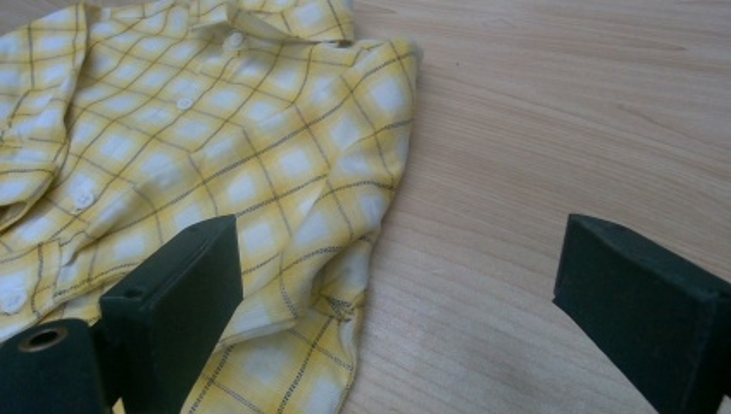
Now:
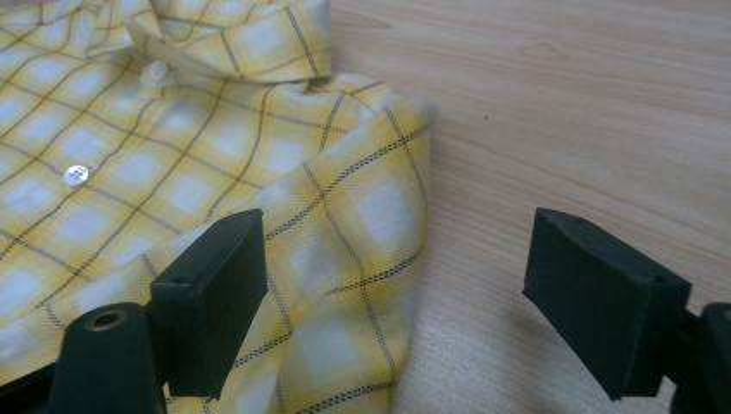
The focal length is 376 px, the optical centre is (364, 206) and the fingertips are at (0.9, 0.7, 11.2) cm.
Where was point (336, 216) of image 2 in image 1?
[359, 101]
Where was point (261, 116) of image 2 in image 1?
[308, 63]
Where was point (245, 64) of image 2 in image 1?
[297, 31]
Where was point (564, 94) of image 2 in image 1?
[510, 48]
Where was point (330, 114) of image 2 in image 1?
[354, 59]
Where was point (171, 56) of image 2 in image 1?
[251, 24]
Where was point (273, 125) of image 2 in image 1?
[316, 68]
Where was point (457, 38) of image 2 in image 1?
[440, 18]
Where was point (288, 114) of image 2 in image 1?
[327, 59]
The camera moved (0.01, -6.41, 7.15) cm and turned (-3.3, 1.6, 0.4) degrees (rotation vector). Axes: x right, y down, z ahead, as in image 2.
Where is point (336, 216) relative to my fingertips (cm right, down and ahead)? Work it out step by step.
Match in image 1: (359, 101)
Lens distortion: small
Without the rotation = (359, 101) rotated by (3.3, -1.6, -0.4) degrees = (347, 77)
Disparity in y = 77 - 216 = -139 px
Pixels from centre = 77 - 206 = -129 px
Depth = (focal length * move down - pixels from centre * move ahead) / disparity = (376 * (-6.41) - (-129) * 7.15) / (-139) = (-2410.16 - (-922.35)) / (-139) = -1487.81 / (-139) = 10.7 cm
Right of the camera = (x - centre x) * depth / focal length = (336 - 364) * 10.7 / 376 = -0.8 cm
Down from the camera = (y - centre y) * depth / focal length = (216 - 206) * 10.7 / 376 = 0.3 cm
Offset = (right, down, depth) - fingertips = (-0.8, 0.3, 10.7) - (0.9, 0.7, 11.2) = (-1.7, -0.4, -0.5) cm
Between the fingers? yes
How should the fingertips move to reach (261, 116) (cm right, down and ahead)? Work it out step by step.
Match in image 1: (308, 63)
Lens distortion: small
Without the rotation = (308, 63) rotated by (3.3, -1.6, -0.4) degrees = (295, 37)
Disparity in y = 37 - 116 = -79 px
Pixels from centre = 37 - 206 = -169 px
Depth = (focal length * move down - pixels from centre * move ahead) / disparity = (376 * (-6.41) - (-169) * 7.15) / (-79) = (-2410.16 - (-1208.35)) / (-79) = -1201.81 / (-79) = 15.2 cm
Right of the camera = (x - centre x) * depth / focal length = (261 - 364) * 15.2 / 376 = -4.2 cm
Down from the camera = (y - centre y) * depth / focal length = (116 - 206) * 15.2 / 376 = -3.6 cm
Offset = (right, down, depth) - fingertips = (-4.2, -3.6, 15.2) - (0.9, 0.7, 11.2) = (-5.1, -4.3, 4.0) cm
Between the fingers? no
